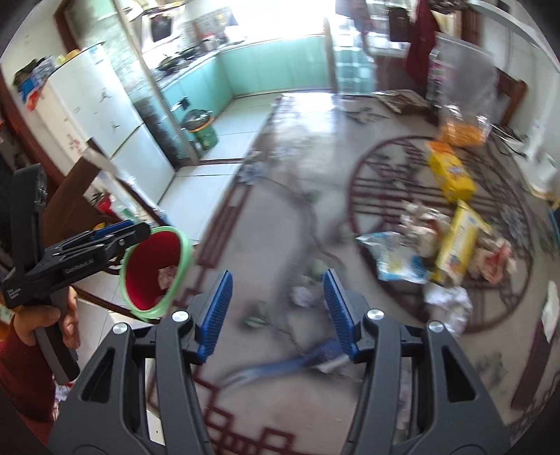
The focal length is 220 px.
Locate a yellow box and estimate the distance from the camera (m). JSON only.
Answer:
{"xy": [455, 241], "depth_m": 0.210}

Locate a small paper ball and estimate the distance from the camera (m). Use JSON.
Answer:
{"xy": [304, 296], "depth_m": 0.276}

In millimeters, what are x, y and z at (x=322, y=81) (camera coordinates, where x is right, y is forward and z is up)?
(514, 2129, 1627)

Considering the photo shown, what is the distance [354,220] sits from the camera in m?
0.325

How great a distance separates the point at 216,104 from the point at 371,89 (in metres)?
1.960

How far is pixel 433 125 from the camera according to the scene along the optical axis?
425 mm

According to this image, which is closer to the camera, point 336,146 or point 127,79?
point 336,146

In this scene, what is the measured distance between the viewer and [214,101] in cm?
222.0

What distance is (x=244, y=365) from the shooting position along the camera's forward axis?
0.234 metres

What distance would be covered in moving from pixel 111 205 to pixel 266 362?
6.099 feet

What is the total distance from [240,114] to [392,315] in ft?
8.094

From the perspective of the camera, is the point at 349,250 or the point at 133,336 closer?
the point at 133,336

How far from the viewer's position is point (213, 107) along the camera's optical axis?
2234mm

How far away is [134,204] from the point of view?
61.4cm

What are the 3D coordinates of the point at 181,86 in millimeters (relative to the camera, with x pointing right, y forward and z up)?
(-966, 1674, 1313)

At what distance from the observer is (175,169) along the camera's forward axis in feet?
6.185

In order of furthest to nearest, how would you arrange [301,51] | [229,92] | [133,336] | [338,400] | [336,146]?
[229,92] → [301,51] → [336,146] → [338,400] → [133,336]

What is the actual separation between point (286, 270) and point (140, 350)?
0.250 metres

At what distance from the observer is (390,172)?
0.365 meters
